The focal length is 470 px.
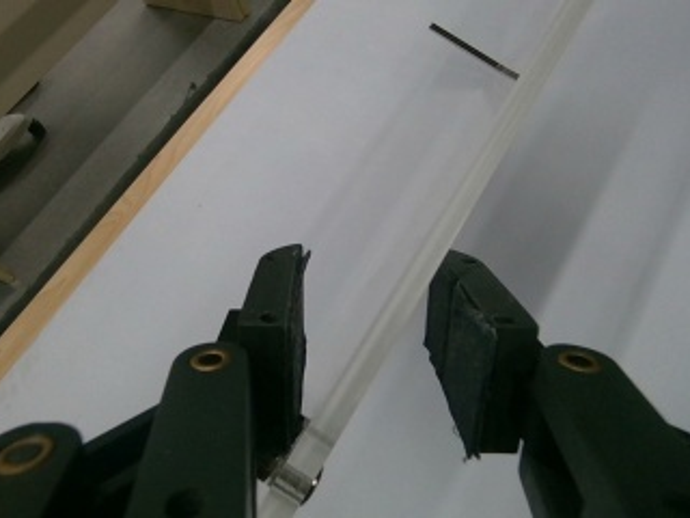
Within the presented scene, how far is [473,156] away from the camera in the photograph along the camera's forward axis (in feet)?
1.17

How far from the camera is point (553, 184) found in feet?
1.07

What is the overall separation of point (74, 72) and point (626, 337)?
2051 mm

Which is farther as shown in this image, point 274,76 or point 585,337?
point 274,76

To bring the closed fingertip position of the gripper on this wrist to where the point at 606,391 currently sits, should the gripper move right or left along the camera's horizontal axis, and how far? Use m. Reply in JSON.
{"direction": "right", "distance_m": 0.031}

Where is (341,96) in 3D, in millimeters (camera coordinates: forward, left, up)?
(423, 4, 147)

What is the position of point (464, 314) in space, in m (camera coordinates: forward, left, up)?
(0.085, -0.021, -0.010)

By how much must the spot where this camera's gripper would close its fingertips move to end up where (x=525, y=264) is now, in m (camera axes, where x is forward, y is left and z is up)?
(0.192, -0.111, 0.004)

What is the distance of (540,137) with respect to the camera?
348 millimetres

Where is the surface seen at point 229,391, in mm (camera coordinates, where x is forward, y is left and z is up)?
(63, 16, -18)

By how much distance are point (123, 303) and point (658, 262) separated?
38.0 cm

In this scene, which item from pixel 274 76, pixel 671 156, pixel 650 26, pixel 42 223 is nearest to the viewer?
pixel 671 156

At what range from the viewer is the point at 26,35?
44.14 inches

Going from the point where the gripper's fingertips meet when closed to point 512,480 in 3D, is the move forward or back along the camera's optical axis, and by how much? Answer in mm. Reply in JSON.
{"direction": "forward", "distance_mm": 138}

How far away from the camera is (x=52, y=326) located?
15.05 inches

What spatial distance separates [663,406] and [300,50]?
1.373ft

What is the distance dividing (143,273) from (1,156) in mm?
1527

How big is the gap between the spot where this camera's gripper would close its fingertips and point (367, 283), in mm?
214

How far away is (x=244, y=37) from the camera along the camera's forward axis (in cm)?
155.3

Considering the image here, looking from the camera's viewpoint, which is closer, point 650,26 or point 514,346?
point 514,346

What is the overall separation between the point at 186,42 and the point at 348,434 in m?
1.72

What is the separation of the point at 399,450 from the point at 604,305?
0.482ft

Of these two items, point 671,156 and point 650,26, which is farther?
point 650,26

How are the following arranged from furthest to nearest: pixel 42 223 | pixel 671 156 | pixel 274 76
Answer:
1. pixel 42 223
2. pixel 274 76
3. pixel 671 156

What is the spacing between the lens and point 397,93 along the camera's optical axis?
40.7cm

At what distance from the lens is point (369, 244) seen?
34.2 centimetres

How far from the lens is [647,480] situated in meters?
0.05
